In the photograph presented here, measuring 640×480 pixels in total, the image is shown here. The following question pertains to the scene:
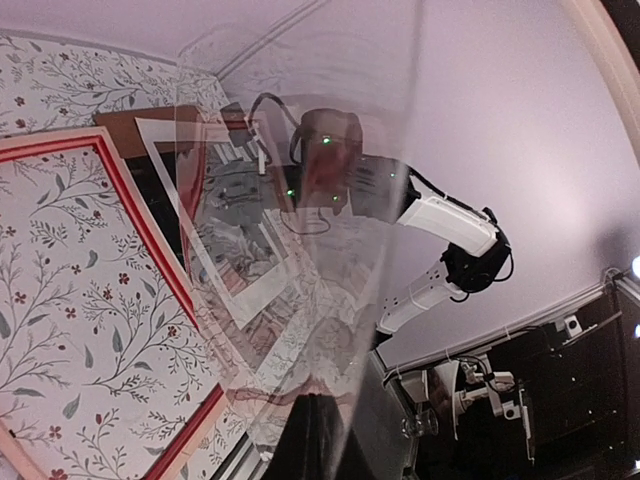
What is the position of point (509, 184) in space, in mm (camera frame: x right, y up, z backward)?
(479, 126, -750)

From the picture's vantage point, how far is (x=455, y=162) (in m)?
0.78

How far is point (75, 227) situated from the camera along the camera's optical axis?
13.80 inches

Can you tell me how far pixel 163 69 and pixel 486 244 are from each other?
2.413ft

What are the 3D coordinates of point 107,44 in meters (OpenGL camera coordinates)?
(-0.408, 0.372, -0.507)

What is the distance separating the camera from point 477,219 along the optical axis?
47.7 cm

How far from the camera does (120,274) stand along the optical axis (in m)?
0.39

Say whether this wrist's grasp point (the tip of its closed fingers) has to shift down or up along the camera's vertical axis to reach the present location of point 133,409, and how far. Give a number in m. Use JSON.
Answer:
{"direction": "down", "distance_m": 0.148}

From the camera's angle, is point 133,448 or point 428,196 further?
point 428,196

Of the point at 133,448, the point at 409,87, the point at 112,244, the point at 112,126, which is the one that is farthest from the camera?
the point at 409,87

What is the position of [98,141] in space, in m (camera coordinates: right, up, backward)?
(-0.319, 0.137, -0.416)

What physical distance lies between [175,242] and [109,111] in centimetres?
25.1

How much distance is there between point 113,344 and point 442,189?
2.503 ft

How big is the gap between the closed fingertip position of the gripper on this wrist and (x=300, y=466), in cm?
3.6

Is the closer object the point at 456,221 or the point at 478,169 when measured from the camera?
the point at 456,221

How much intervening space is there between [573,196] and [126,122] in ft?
3.27

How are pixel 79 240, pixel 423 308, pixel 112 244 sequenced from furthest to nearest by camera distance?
pixel 423 308 > pixel 112 244 > pixel 79 240

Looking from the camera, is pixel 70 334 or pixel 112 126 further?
pixel 112 126

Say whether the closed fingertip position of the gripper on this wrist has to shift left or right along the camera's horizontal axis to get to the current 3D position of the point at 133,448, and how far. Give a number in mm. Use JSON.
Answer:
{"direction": "left", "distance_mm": 203}

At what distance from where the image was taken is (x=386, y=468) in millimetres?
716

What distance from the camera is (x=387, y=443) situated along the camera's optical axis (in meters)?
0.78

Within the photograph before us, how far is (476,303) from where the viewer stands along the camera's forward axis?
841mm

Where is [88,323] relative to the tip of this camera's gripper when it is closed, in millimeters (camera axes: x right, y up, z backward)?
(-260, -48, -225)

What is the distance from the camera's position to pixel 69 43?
41.9 cm

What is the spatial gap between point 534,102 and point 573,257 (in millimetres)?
415

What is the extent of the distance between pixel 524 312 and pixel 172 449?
88.3 centimetres

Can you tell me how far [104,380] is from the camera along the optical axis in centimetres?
30.4
